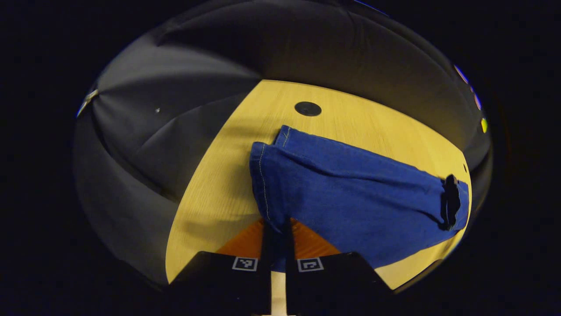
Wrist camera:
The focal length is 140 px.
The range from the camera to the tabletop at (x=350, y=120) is 9.9 inches.
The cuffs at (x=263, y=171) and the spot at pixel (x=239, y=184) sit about 1.4 inches from each other.
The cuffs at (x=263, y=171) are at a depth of 6.9 inches.
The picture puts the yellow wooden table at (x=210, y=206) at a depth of 5.8 inches.
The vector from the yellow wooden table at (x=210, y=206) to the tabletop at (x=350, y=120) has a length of 11.7 inches.
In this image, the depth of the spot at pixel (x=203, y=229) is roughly 5.1 inches.
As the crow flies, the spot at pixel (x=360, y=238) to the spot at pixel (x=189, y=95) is 19.2 inches.
